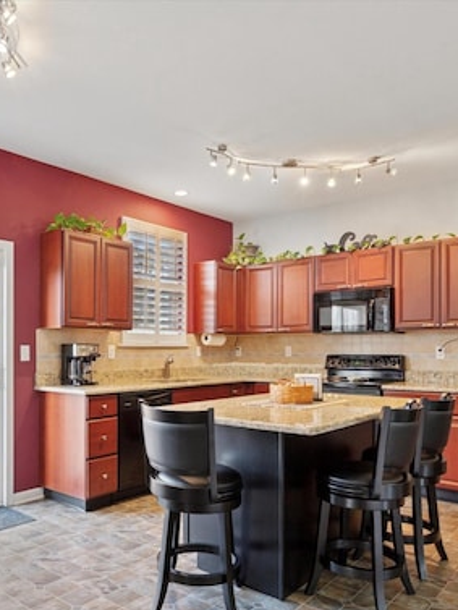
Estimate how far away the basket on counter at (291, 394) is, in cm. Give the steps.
Endpoints: (269, 392), (314, 392)
Physical size: about 27.4 cm
Size in the image = 314 - 269 = 45 px
Focal length: about 530 px
Depth = focal length * physical size / size in the image = 530 * 27.4 / 45 = 322.7 cm
